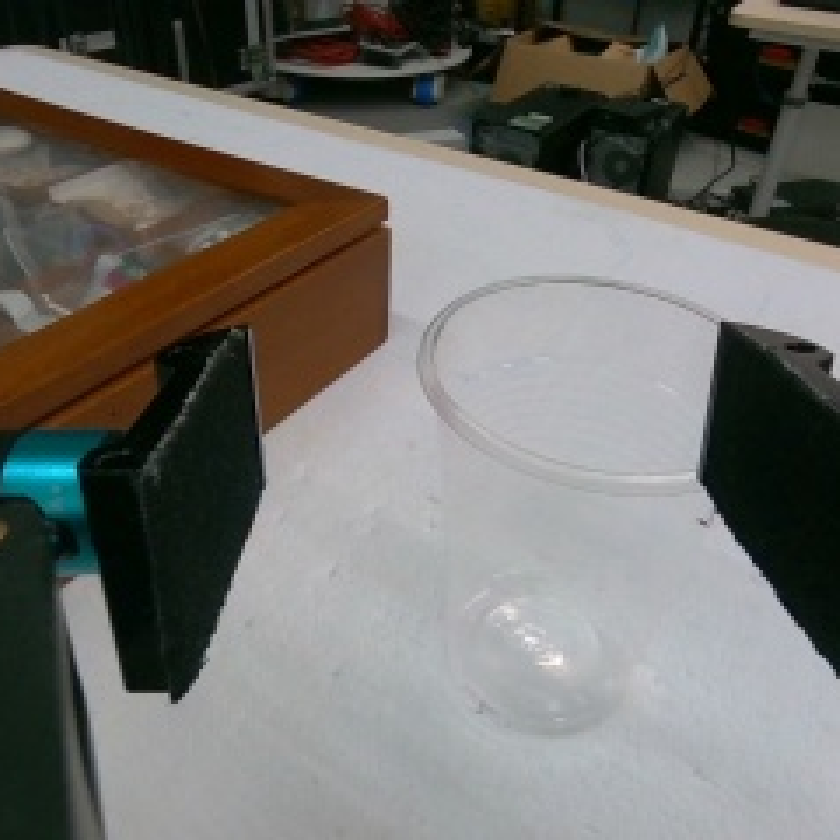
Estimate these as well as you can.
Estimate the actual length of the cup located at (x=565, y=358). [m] It's 0.109 meters long.
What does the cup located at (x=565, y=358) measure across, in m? It's about 0.045 meters across.
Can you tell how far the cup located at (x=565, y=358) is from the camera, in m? It's roughly 0.183 meters from the lens.
